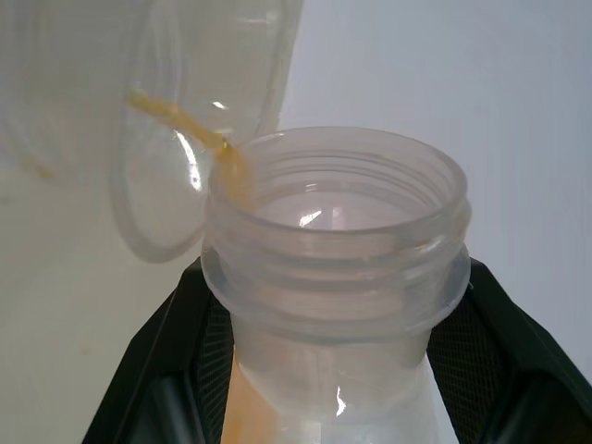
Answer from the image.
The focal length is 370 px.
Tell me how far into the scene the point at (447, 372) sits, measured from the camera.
About 7.6 cm.
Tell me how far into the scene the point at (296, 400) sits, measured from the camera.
About 8.7 cm.
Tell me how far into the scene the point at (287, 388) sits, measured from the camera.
About 8.4 cm.
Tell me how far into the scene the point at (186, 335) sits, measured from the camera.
About 6.2 cm.
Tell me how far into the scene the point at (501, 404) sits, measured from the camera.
About 6.3 cm.
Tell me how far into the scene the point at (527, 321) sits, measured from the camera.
About 6.5 cm.
